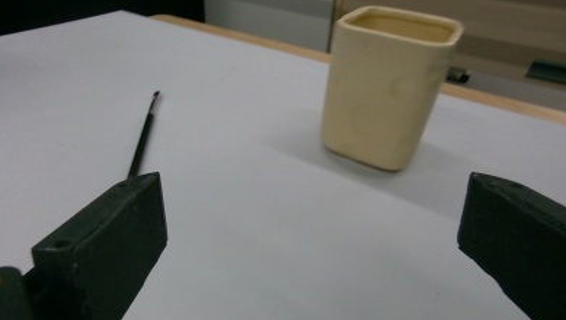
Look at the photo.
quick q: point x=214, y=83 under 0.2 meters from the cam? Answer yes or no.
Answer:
No
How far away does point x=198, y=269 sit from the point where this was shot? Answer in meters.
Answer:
About 0.184 meters from the camera.
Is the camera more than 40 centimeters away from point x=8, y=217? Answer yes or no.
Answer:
No
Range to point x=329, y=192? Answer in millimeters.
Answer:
Looks like 242 millimeters.
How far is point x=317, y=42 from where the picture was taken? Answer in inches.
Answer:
Somewhere near 60.8 inches.
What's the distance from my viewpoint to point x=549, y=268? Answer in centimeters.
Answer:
6.6 centimeters from the camera.
